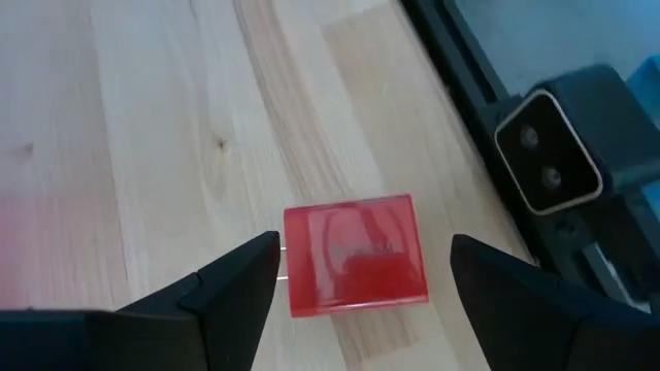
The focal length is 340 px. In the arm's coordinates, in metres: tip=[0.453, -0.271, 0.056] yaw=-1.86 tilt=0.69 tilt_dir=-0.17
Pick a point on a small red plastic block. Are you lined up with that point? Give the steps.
Small red plastic block: pixel (355, 254)
Where the gripper would land if lowered vertically: (365, 258)
Offset right in the image: about -0.004 m
Offset up in the image: about 0.002 m
Image right, in the arm's axes = (cos(yaw), sin(yaw)) = (cos(-1.86), sin(-1.86)) = (-0.285, -0.958)
Image up, in the arm's axes = (-sin(yaw), cos(yaw)) = (0.958, -0.285)
Move = offset right * image right + offset up * image up = -0.004 * (-0.285, -0.958) + 0.002 * (0.958, -0.285) = (0.003, 0.003) m
New position = tip + move = (0.453, -0.271) + (0.003, 0.003) = (0.456, -0.268) m
Distance to move = sqrt(0.003^2 + 0.003^2) = 0.004 m
Lined up (within 0.02 m)? 0.004 < 0.02, so yes
